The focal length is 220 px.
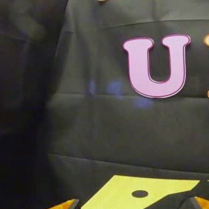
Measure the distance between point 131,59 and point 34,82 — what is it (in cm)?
46.0

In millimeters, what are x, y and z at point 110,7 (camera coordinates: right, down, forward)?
(16, -579, 1043)

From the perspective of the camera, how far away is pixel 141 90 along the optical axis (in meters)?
0.947

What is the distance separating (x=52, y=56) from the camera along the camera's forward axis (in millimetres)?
1082

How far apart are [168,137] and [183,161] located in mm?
138

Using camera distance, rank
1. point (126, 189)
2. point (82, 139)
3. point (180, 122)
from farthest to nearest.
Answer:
1. point (82, 139)
2. point (180, 122)
3. point (126, 189)

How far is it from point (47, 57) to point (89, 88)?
0.274 m

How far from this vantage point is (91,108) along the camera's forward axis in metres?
1.057

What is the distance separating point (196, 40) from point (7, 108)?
2.706 ft

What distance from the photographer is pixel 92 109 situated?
105.4cm

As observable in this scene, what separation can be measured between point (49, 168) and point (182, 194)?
72.7 cm

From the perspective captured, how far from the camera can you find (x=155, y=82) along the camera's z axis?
3.006 ft

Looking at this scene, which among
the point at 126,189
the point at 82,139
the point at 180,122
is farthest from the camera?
the point at 82,139

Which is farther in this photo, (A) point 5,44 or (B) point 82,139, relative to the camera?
(B) point 82,139

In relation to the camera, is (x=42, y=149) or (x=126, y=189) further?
(x=42, y=149)

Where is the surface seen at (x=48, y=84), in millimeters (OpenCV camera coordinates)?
(-284, -109, 1067)

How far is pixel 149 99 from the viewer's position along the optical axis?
3.033ft

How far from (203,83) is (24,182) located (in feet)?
2.931

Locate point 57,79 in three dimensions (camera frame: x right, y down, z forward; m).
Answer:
(-0.245, -0.144, 1.098)

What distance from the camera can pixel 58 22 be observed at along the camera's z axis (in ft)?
3.566

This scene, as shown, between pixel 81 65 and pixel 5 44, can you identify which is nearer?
pixel 5 44

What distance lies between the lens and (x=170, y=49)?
0.878m

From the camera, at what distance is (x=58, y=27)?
1.098m
